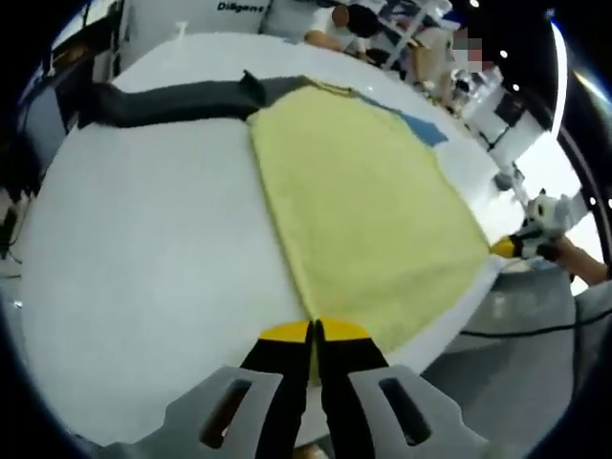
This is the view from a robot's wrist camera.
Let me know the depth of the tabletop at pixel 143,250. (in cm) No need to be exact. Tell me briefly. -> Maybe 11 centimeters.
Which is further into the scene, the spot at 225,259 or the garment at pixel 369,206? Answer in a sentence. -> That's the garment at pixel 369,206.
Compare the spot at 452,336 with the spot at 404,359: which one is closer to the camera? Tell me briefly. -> Should be the spot at 404,359.
